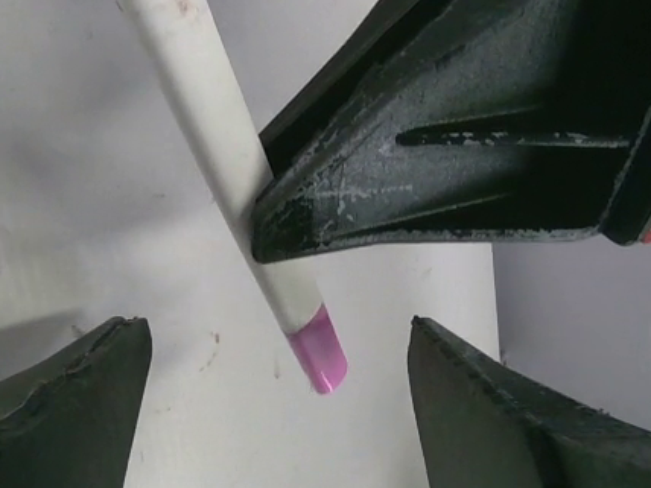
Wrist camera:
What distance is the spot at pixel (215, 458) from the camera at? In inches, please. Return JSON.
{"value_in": 7.8}
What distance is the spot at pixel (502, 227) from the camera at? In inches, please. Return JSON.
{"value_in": 5.3}
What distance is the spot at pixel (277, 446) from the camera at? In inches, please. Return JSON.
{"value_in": 9.2}
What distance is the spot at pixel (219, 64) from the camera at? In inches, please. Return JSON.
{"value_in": 3.9}
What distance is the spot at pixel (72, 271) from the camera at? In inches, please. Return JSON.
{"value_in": 5.8}
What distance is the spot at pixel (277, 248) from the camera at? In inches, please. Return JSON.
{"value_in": 4.7}
